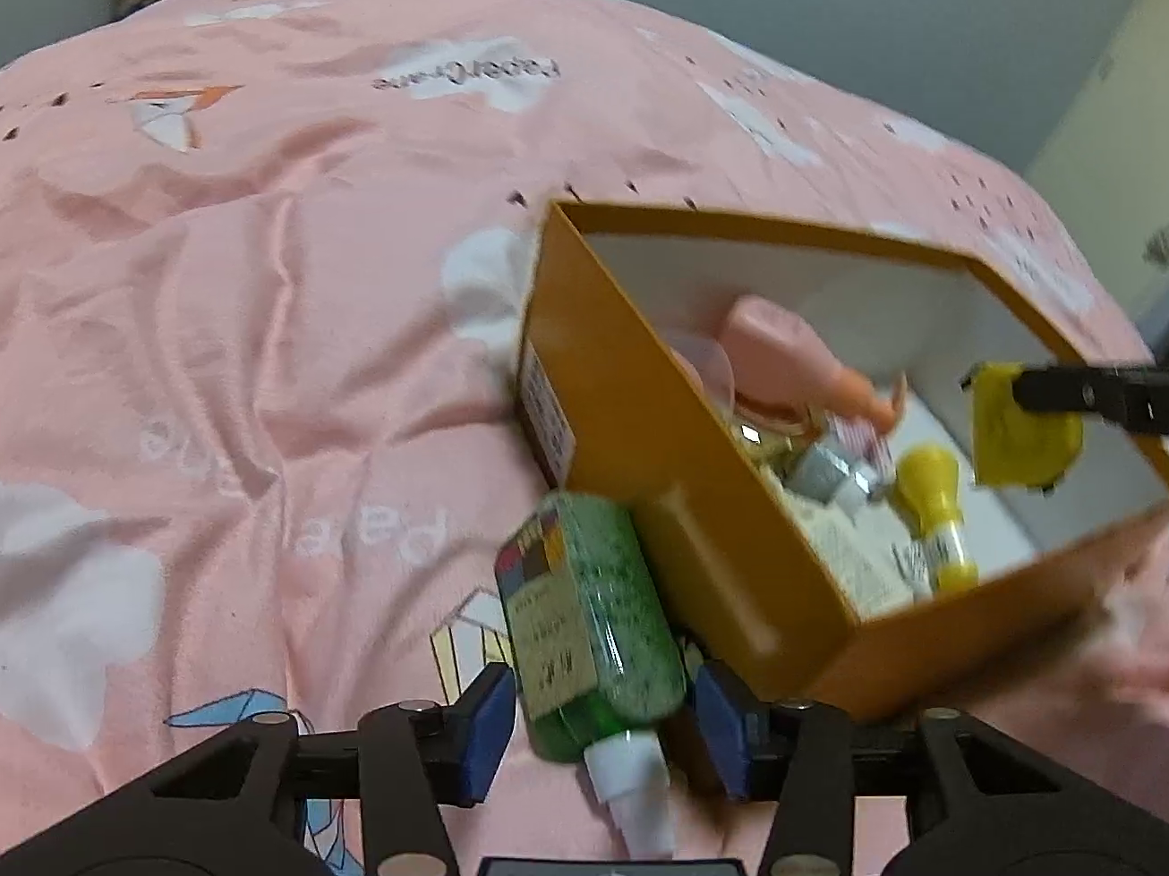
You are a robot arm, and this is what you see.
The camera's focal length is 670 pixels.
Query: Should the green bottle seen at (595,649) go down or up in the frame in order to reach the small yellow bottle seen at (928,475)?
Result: up
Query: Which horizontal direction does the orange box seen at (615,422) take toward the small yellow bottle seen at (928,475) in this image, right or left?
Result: right
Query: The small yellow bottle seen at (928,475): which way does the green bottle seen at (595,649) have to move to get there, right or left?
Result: right
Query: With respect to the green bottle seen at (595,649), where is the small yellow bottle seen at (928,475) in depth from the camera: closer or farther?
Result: farther
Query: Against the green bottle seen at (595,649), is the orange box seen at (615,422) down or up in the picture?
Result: up
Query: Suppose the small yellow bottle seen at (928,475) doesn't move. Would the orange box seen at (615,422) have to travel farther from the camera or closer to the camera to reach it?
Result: farther
